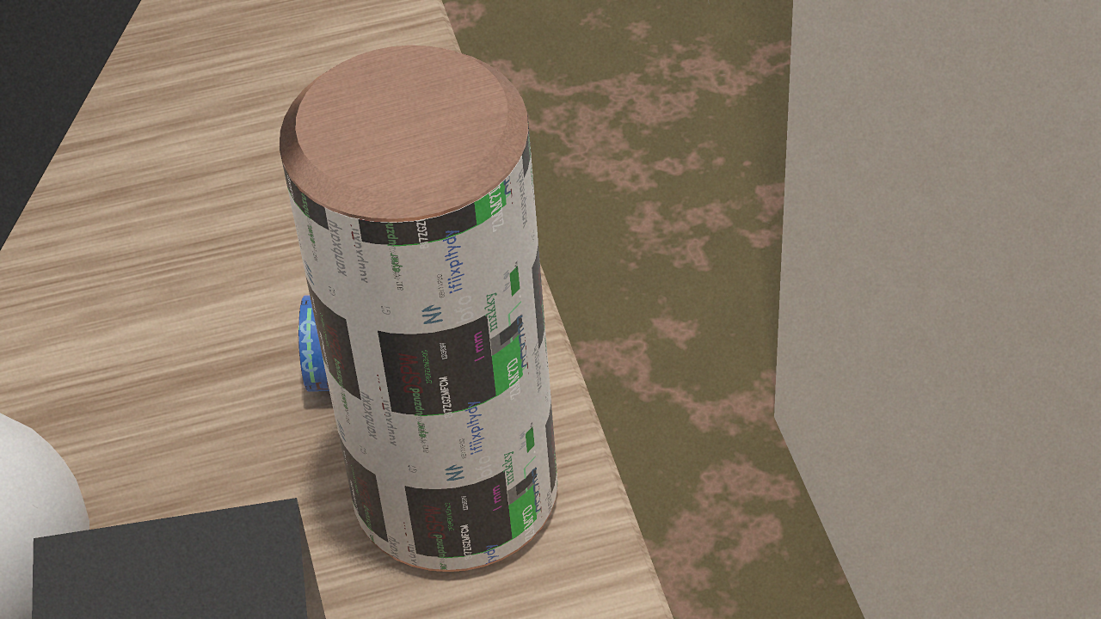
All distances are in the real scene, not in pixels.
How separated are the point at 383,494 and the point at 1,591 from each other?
9.1 centimetres

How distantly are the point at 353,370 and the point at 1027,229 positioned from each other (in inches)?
24.75

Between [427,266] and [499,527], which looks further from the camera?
[499,527]

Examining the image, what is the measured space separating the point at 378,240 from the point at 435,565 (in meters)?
0.117

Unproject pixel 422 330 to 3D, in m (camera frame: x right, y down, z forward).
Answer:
(-0.028, 0.005, 0.446)

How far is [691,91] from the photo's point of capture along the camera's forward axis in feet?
6.236

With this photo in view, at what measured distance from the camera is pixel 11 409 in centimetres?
56.2

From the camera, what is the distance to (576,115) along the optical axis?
1.887 meters

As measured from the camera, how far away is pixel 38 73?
65.4 cm

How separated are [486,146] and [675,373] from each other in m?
1.258

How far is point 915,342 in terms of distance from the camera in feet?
4.073

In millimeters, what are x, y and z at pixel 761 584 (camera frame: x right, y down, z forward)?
(157, 205, 1536)

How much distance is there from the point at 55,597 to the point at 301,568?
0.053 meters

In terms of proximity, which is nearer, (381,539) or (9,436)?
(9,436)

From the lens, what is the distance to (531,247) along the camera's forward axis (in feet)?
1.489

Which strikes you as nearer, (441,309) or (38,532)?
(441,309)

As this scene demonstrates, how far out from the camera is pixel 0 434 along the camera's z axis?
480 mm

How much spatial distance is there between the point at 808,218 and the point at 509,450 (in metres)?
0.943

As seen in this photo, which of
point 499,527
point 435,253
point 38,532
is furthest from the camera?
point 499,527

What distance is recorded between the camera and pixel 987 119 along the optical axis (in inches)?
41.05

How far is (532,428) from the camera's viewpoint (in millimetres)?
491

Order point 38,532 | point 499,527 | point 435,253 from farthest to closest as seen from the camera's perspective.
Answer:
1. point 499,527
2. point 38,532
3. point 435,253

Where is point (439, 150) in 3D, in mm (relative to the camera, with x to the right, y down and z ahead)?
(-23, -33, 427)
